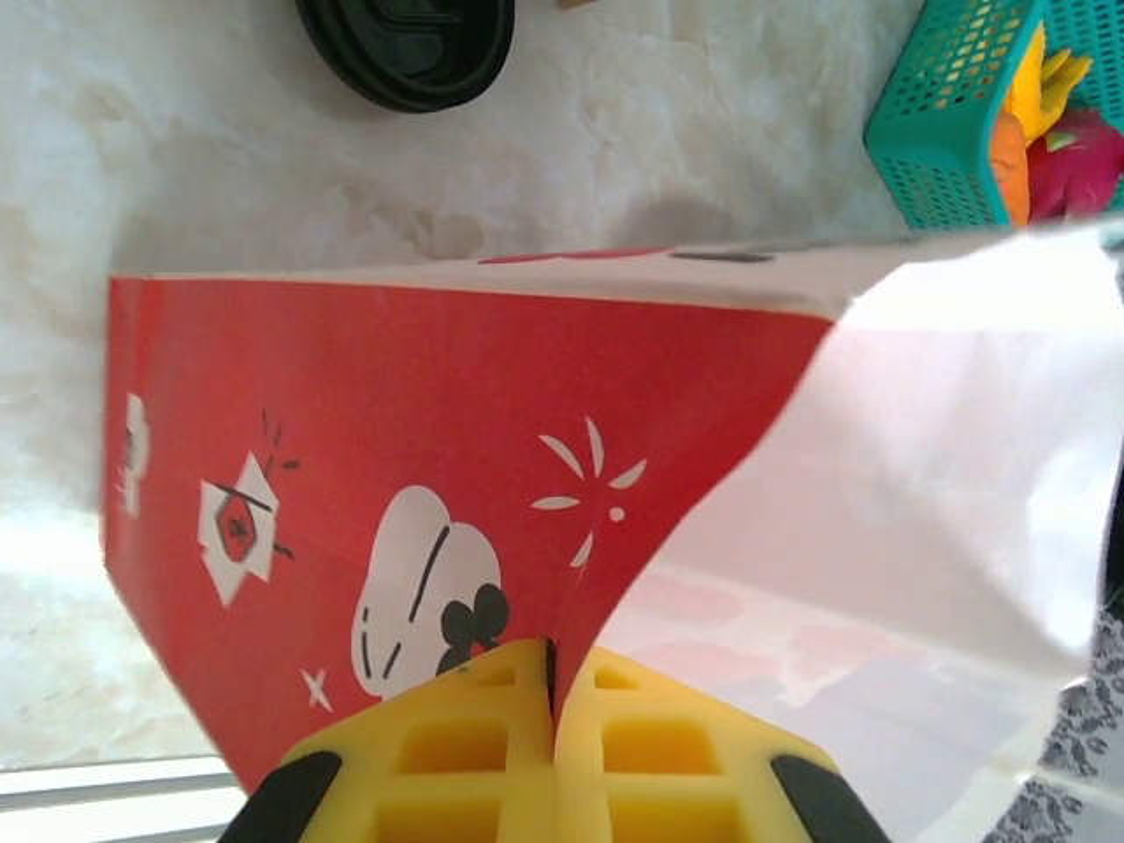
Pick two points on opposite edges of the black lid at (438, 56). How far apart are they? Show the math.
True size ≈ 7.7 cm
Edges: (322, 56), (504, 56)
Size in pixels = 504 - 322 = 182 px
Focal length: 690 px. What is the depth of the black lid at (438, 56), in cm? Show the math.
Distance = focal length × true size / size in pixels = 690 × 7.7 / 182 = 29.2 cm
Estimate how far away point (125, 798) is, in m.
0.312
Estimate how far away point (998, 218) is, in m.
0.492
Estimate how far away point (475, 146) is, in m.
0.335
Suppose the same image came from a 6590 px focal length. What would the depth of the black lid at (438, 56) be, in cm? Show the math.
Distance = focal length × true size / size in pixels = 6590 × 7.7 / 182 = 278.8 cm
